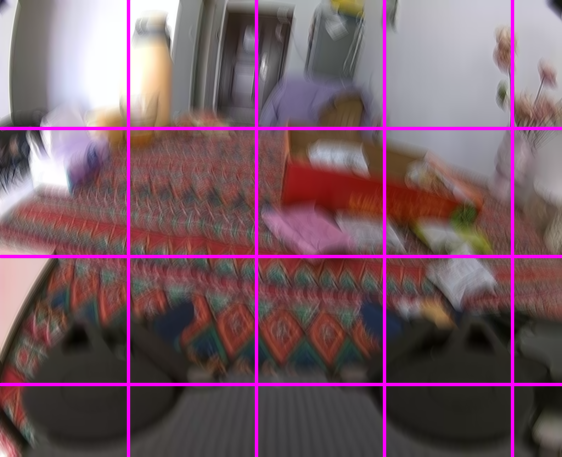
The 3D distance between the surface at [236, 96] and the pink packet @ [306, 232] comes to 4757 mm.
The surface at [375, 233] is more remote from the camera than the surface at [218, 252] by 45 mm.
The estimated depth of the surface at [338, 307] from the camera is 221 mm.
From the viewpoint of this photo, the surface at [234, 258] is 256 mm away.
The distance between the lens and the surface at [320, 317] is 209 mm.
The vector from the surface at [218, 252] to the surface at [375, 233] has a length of 184 mm.
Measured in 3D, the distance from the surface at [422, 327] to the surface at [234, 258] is 201 mm.
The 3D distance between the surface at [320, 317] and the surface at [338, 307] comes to 22 mm.
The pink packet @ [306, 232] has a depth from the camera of 270 mm.
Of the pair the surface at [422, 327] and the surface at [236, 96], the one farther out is the surface at [236, 96].
